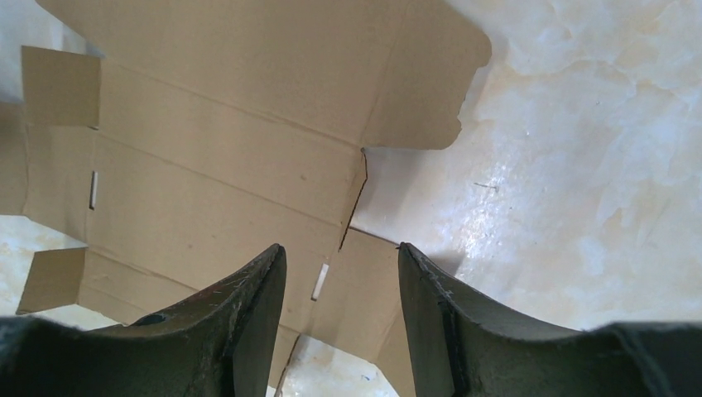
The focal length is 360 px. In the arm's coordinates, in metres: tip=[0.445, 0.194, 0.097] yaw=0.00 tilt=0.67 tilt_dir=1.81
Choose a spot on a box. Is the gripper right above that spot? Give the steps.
Box: pixel (186, 141)
Going straight down, the gripper lands at: (366, 207)
Error right in the image ~ -0.116 m
Error up in the image ~ 0.039 m
Image right, in the arm's axes = (cos(yaw), sin(yaw)) = (cos(0.00), sin(0.00)) = (1.000, 0.000)
Image up, in the arm's axes = (-sin(yaw), cos(yaw)) = (0.000, 1.000)
Move = error right * image right + error up * image up = -0.116 * (1.000, 0.000) + 0.039 * (0.000, 1.000) = (-0.116, 0.039) m
Goal = tip + move = (0.445, 0.194) + (-0.116, 0.039) = (0.329, 0.233) m
Distance to move = sqrt((-0.116)**2 + 0.039**2) = 0.122 m
Lined up (within 0.02 m)? 0.122 >= 0.02, so no
